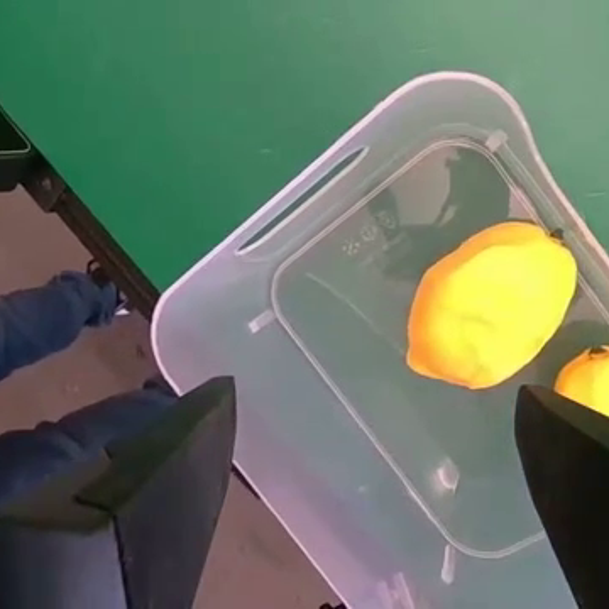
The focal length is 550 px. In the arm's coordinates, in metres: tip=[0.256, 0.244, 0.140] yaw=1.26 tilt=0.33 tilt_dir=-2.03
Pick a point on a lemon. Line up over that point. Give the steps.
Lemon: pixel (499, 286)
Going straight down, the gripper lands at: (443, 292)
Error right in the image ≈ 0.018 m
Error up in the image ≈ 0.003 m
Image right, in the arm's axes = (cos(yaw), sin(yaw)) = (cos(1.26), sin(1.26)) = (0.306, 0.952)
Image up, in the arm's axes = (-sin(yaw), cos(yaw)) = (-0.952, 0.306)
Move = error right · image right + error up · image up = 0.018 · (0.306, 0.952) + 0.003 · (-0.952, 0.306) = (0.003, 0.018) m
Goal = tip + move = (0.256, 0.244) + (0.003, 0.018) = (0.259, 0.262) m
Distance to move = √(0.003² + 0.018²) = 0.018 m
Lined up already (within 0.02 m)? 0.018 < 0.02, so yes
